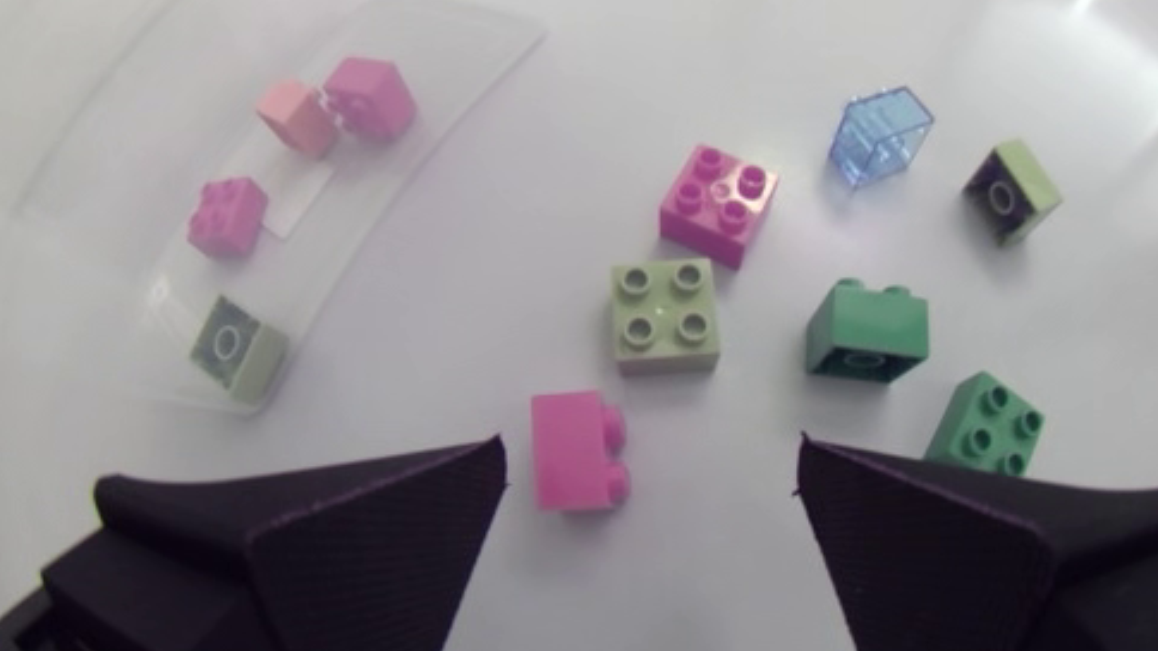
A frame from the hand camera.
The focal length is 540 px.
(1) Estimate the camera's range to the pink brick at <580, 424>. I need it in cm. Roughly is fine. Format: JSON
Solution: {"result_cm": 14}
(2) Please work out how wide the lime brick at <663, 290> is. I need it in cm. Roughly is fine. Format: JSON
Solution: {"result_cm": 3}
(3) how far away is the lime brick at <663, 290> from the camera in this shot
I need it in cm. Roughly is fine. Format: JSON
Solution: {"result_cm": 17}
(4) So how far away from us is the green brick at <867, 331> in this picture (cm)? Roughly is fine. Format: JSON
Solution: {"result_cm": 15}
